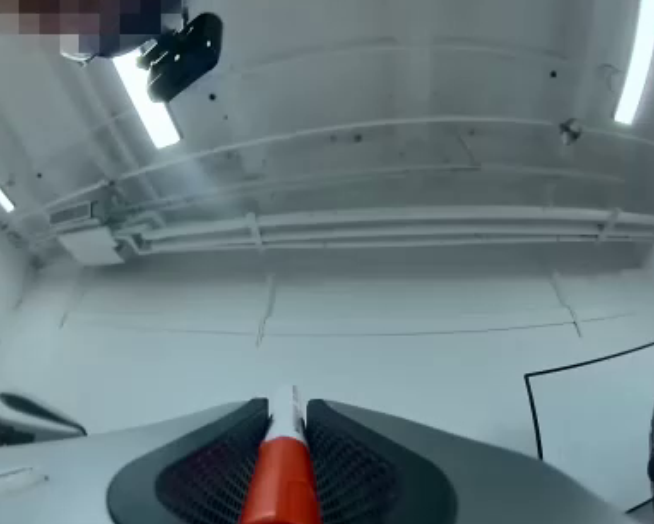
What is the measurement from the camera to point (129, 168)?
6.623 feet

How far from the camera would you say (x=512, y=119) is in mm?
1344

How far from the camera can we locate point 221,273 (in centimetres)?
229.2

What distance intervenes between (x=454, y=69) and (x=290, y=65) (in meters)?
1.29

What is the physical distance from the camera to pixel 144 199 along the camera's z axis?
2.23m

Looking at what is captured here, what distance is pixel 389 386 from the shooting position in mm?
1490

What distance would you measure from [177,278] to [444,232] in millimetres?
2394

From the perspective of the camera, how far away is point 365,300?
6.353 feet

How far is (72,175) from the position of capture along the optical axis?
79.30 inches

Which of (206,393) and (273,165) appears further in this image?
(273,165)

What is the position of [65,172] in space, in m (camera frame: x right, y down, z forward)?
(-2.850, -1.068, 1.971)

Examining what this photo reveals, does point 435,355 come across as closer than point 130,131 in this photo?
Yes

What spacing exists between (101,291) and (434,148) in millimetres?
3850

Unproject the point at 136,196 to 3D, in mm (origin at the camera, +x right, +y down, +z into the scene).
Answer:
(-1917, -704, 2188)

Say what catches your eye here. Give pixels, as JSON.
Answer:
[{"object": "marker", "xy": [278, 506]}]

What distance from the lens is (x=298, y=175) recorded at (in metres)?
2.33

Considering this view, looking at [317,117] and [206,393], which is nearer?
[206,393]

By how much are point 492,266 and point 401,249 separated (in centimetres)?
77.9
